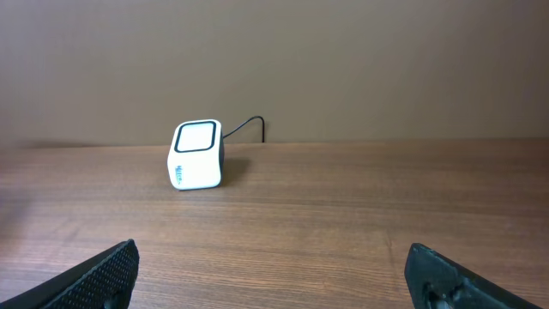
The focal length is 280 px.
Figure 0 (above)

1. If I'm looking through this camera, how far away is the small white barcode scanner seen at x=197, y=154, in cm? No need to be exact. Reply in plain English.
Estimated at 47 centimeters.
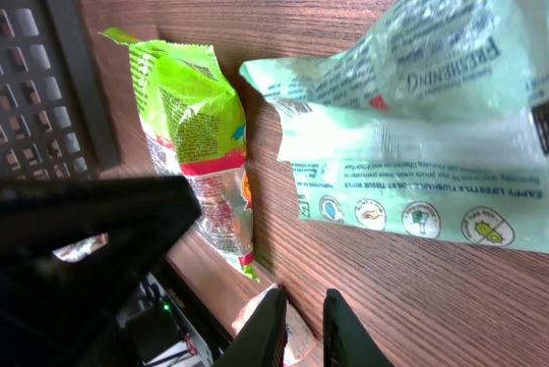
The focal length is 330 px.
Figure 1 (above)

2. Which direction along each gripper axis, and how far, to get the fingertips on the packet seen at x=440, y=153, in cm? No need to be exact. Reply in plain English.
4 centimeters to the right, 4 centimeters up and 1 centimeter forward in the hand's frame.
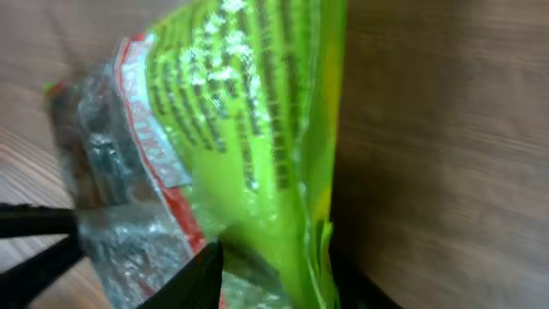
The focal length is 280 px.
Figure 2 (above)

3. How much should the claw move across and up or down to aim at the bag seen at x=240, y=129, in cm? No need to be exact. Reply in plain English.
Go 1 centimeter to the left and 5 centimeters up.
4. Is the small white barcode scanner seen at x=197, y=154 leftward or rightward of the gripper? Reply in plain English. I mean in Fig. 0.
For the small white barcode scanner seen at x=197, y=154, it's left.
